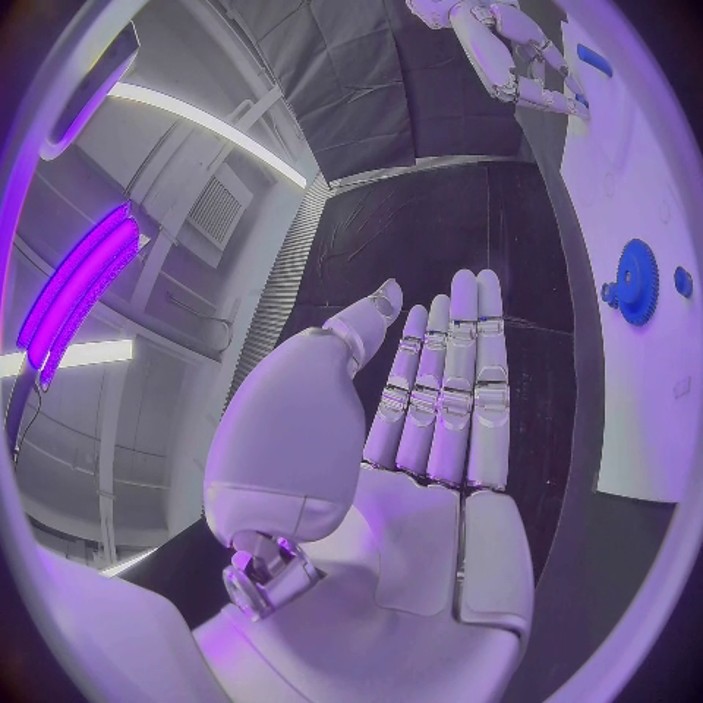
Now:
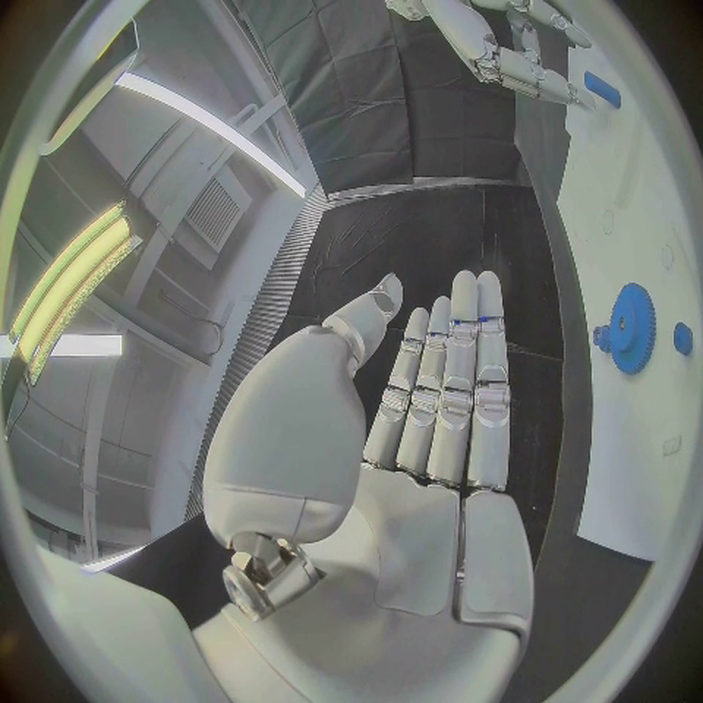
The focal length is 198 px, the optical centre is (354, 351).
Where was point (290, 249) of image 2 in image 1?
[295, 240]
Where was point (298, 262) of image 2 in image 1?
[302, 253]
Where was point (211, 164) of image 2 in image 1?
[210, 164]
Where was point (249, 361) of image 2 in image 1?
[259, 354]
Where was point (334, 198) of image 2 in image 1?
[336, 185]
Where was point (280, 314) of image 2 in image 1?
[287, 305]
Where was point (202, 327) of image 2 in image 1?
[211, 325]
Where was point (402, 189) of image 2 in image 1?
[404, 171]
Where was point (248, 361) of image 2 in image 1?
[258, 354]
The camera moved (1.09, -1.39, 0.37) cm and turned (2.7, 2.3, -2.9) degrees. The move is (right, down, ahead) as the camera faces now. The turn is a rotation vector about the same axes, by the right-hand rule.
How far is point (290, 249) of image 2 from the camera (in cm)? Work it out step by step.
Same point in image 1: (295, 240)
Lens distortion: too large to triangulate
Depth ≈ 151.3 cm
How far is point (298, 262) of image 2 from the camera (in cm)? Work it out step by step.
Same point in image 1: (302, 253)
Lens distortion: too large to triangulate
Depth ≈ 139.4 cm
